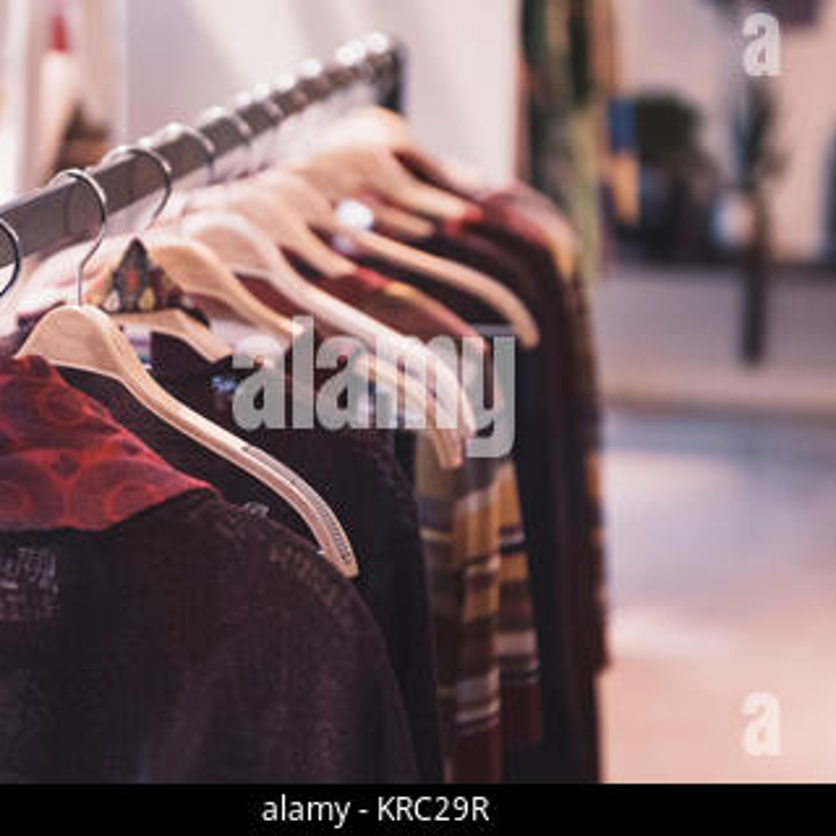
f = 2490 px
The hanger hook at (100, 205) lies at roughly 168 cm from the camera.
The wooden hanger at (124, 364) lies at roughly 159 cm from the camera.
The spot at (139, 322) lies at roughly 174 cm from the camera.
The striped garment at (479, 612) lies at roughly 195 cm from the camera.
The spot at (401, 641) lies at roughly 165 cm from the camera.
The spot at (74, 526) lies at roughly 142 cm from the camera.
